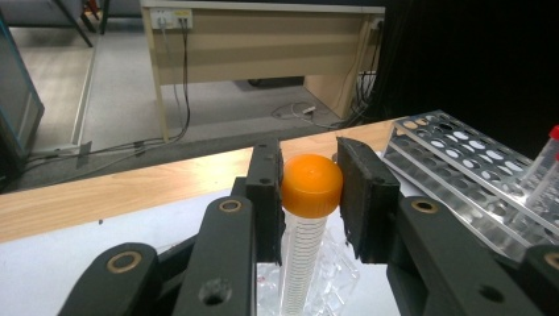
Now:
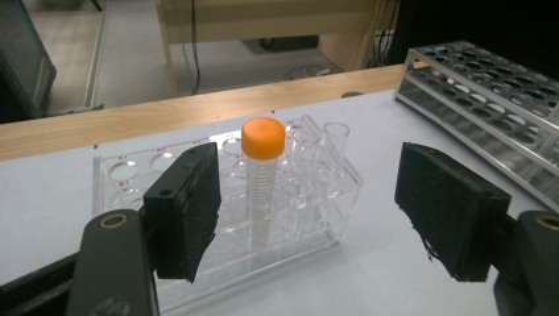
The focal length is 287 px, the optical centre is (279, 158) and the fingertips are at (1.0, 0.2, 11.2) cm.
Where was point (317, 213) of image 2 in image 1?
[319, 301]
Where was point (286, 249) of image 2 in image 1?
out of view
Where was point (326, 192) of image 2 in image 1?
[327, 288]
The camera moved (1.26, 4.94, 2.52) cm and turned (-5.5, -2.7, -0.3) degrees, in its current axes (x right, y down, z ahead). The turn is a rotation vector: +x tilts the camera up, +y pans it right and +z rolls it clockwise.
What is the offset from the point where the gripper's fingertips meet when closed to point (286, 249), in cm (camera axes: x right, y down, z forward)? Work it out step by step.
Same point in image 1: out of view, so can't triangulate
Depth by eye ≈ 21.0 cm
Right of the camera = (x - centre x) · depth / focal length = (286 - 279) · 21.0 / 287 = 0.5 cm
Down from the camera = (y - centre y) · depth / focal length = (249 - 158) · 21.0 / 287 = 6.7 cm
From the fingertips = (right, down, depth) - fingertips = (0.5, 6.7, 21.0) - (1.0, 0.2, 11.2) = (-0.5, 6.5, 9.8) cm
Between the fingers? no
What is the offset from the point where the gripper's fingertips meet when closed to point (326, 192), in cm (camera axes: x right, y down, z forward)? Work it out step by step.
Same point in image 1: (327, 288)
Lens distortion: small
Without the rotation = (327, 288) rotated by (5.5, 2.7, 0.3) degrees = (338, 257)
Shift in y = 257 - 192 = 65 px
Pixels from centre = 257 - 158 = 99 px
Depth = (focal length · move down - pixels from centre · move ahead) / shift = (287 · 4.94 - 99 · 2.52) / 65 = (1417.78 - 249.48) / 65 = 1168.3 / 65 = 18.0 cm
Right of the camera = (x - centre x) · depth / focal length = (326 - 279) · 18.0 / 287 = 2.9 cm
Down from the camera = (y - centre y) · depth / focal length = (192 - 158) · 18.0 / 287 = 2.1 cm
From the fingertips = (right, down, depth) - fingertips = (2.9, 2.1, 18.0) - (1.0, 0.2, 11.2) = (1.9, 1.9, 6.8) cm
Between the fingers? no
